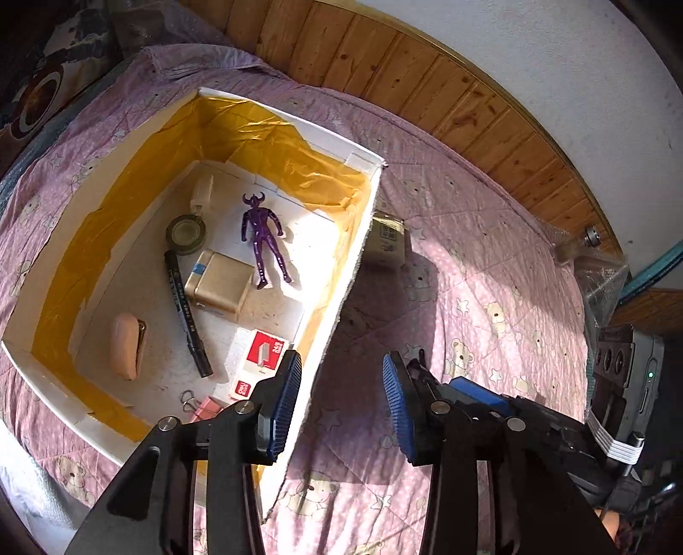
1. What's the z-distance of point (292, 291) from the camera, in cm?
28.4
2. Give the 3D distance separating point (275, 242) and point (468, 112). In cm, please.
51.6
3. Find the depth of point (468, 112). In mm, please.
434
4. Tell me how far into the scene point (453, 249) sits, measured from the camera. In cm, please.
41.4
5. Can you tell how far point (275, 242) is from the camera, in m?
0.282
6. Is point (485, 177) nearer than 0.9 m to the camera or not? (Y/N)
Y
